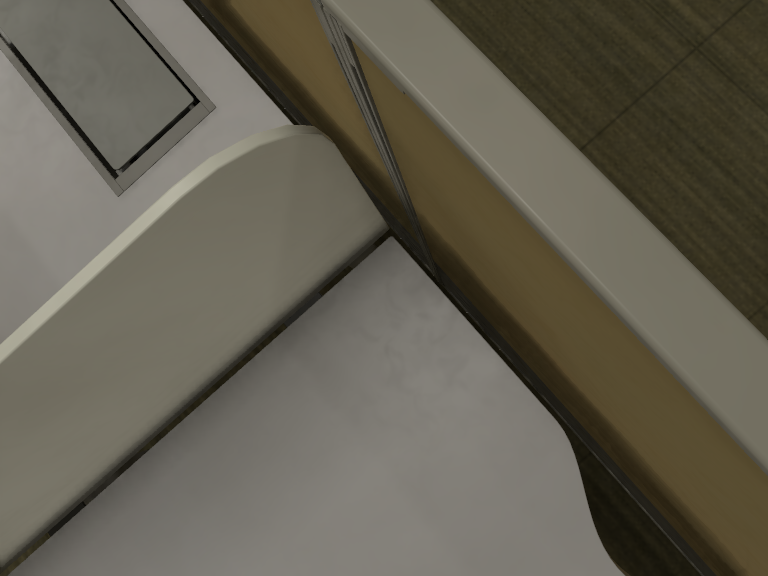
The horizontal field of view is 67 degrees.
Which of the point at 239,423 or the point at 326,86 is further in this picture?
the point at 239,423

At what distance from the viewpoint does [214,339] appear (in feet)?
1.58

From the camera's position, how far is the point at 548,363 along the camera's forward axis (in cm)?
56.6

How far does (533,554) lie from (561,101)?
1.06 m

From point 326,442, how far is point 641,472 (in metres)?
0.33

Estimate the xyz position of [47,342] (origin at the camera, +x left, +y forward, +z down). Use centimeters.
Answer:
(17.1, 29.4, 2.8)

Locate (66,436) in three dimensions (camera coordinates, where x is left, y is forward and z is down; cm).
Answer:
(23.3, 42.2, 10.9)

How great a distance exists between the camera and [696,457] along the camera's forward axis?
0.934 feet

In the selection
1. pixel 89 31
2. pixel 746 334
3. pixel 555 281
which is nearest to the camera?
pixel 746 334

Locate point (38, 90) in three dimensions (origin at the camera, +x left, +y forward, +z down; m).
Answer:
(0.379, 0.633, -0.217)

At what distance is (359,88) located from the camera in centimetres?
30.1

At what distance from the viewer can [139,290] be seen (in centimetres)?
31.8

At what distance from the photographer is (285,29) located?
0.38m

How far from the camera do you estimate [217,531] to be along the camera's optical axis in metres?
0.56

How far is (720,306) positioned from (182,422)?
0.51 metres

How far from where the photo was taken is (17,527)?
52.2cm

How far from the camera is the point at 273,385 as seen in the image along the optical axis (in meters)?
0.57

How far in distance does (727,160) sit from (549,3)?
0.53 m

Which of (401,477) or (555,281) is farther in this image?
(401,477)

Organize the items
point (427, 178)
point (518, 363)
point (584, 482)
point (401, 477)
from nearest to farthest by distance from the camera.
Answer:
point (427, 178), point (401, 477), point (518, 363), point (584, 482)

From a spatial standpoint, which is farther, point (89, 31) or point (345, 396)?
point (89, 31)

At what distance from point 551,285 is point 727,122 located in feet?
4.06

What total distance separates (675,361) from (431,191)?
8.24 inches
